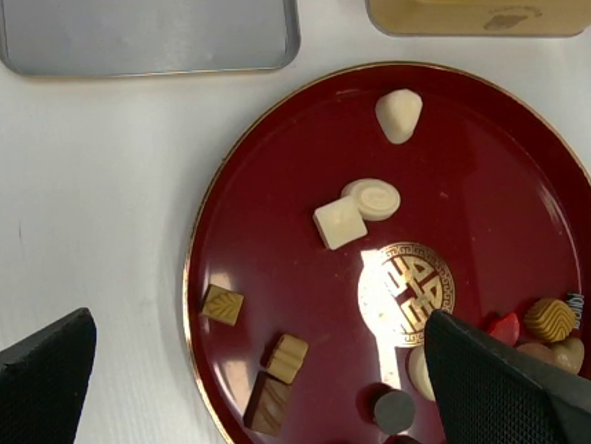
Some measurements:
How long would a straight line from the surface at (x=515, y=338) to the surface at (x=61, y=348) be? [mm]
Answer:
~322 millimeters
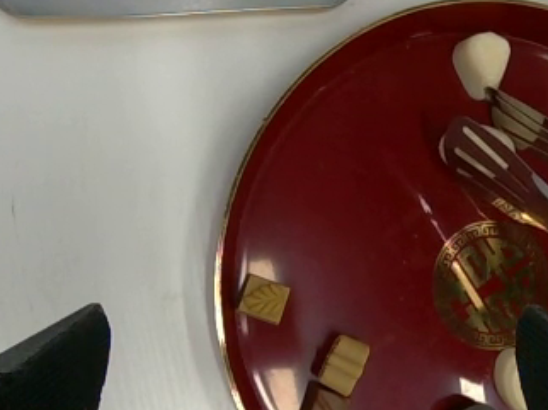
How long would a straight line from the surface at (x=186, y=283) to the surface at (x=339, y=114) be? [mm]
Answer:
~117 millimeters
